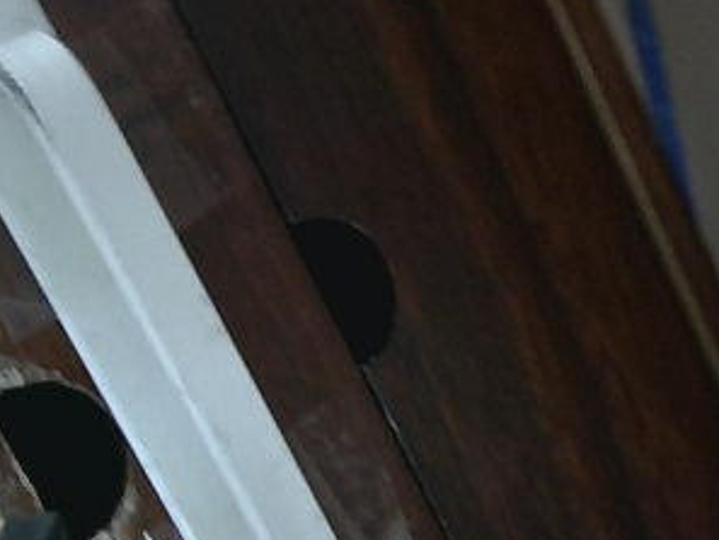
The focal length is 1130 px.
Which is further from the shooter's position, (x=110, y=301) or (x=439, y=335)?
(x=439, y=335)

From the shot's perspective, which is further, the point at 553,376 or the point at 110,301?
the point at 553,376

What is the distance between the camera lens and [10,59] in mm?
213

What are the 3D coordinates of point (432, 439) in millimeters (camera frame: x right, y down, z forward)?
(18, 43, 290)

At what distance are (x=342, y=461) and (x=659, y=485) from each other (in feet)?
0.337

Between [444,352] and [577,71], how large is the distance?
88 mm

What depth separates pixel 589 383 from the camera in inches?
12.39

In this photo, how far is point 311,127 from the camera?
27.6cm

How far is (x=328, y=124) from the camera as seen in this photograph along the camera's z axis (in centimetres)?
27.8

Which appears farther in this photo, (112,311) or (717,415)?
(717,415)

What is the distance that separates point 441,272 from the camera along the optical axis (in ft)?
0.961

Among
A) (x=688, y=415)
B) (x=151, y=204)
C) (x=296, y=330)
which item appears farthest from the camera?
(x=688, y=415)

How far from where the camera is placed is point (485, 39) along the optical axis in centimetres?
30.1

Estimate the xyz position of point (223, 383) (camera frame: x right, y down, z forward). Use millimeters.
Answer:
(-27, 23, 227)

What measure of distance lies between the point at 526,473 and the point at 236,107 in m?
0.124

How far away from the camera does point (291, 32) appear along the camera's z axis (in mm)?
273

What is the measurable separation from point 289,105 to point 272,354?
60 millimetres

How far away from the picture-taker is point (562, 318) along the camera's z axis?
1.020 ft

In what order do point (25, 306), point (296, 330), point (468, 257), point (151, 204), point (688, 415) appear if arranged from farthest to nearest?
point (688, 415)
point (468, 257)
point (296, 330)
point (25, 306)
point (151, 204)

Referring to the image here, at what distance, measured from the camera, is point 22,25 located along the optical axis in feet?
0.774

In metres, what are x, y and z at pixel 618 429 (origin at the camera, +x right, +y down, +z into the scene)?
(0.072, 0.044, 0.320)

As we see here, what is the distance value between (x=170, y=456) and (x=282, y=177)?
2.80 inches

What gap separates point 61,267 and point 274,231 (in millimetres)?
55
